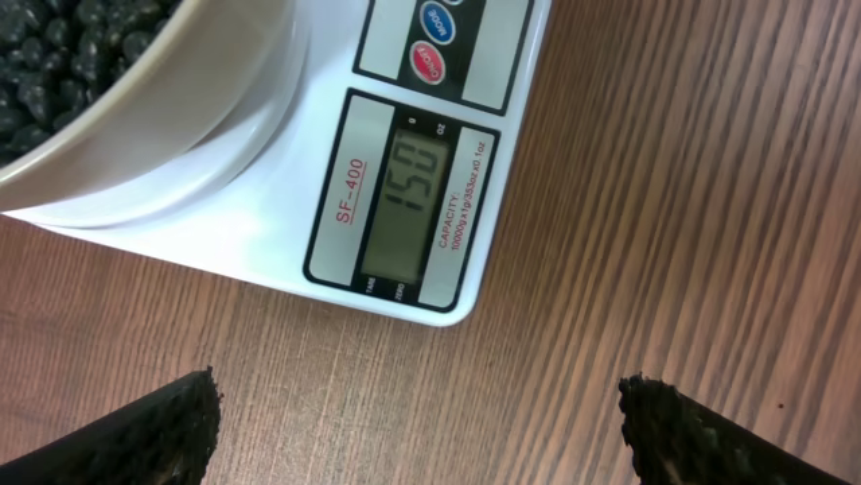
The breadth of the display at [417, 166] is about 2.0 centimeters.
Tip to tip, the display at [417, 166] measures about 5.1 centimeters.
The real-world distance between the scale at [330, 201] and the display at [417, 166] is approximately 3.3 centimeters.
